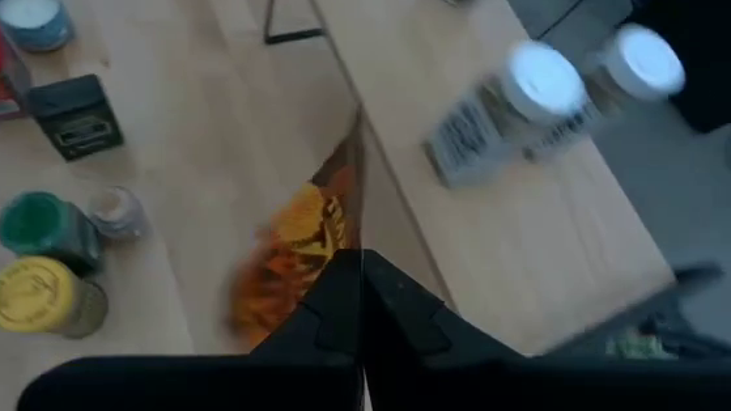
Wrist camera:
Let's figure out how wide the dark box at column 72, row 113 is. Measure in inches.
about 2.2 inches

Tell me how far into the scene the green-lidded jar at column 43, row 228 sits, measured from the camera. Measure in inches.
about 11.4 inches

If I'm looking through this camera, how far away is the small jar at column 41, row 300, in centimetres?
about 27.3 centimetres

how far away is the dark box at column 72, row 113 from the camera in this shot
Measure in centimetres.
about 35.4 centimetres

